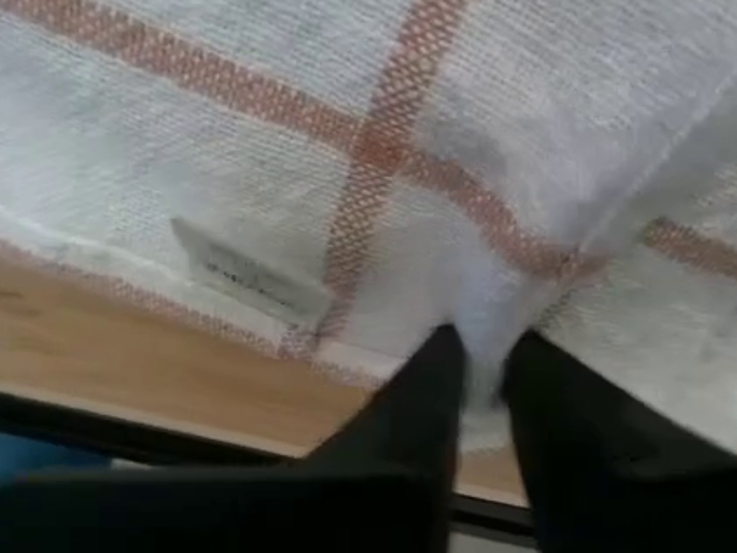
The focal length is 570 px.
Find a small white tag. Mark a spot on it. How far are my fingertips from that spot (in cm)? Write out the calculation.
Where the fingertips would meet: pixel (487, 352), depth ≈ 10.9 cm
Small white tag: pixel (249, 279), depth ≈ 10.7 cm
Forward = object depth - fingertip depth = 10.7 - 10.9 = -0.2 cm
Right of the fingertips ≈ -4.5 cm
Down from the fingertips ≈ -1.4 cm
Straight-line distance = sqrt(forward^2 + right^2 + down^2) = sqrt((-0.2)^2 + (-4.5)^2 + (-1.4)^2) = 4.7 cm
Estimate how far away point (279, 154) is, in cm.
9.2
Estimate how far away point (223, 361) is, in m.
0.123
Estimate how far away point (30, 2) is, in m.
0.082
